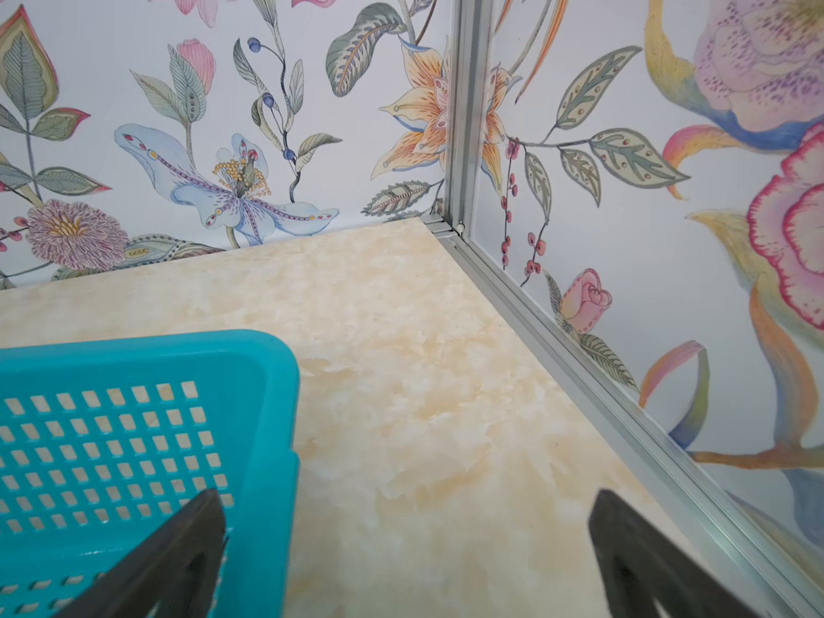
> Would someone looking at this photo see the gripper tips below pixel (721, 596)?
no
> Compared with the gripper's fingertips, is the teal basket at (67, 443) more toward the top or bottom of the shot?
top
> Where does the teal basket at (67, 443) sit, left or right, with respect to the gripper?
left
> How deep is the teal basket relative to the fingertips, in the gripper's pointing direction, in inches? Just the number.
2.4
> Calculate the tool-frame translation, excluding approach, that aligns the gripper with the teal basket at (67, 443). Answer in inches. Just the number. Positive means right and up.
[-6.4, -1.5]
